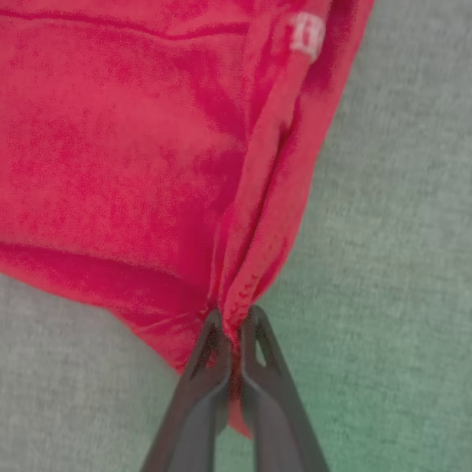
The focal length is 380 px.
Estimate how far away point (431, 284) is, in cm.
10.1
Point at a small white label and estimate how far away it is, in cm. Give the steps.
Location: (307, 34)
Endpoints: (307, 12), (307, 55)
Apparent span = 55 − 12 = 43 px
True span ≈ 1.0 cm
Distance = focal length × true span ÷ apparent span = 380 × 1.0 ÷ 43 = 8.8 cm
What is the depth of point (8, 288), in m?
0.106
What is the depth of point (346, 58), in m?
0.094
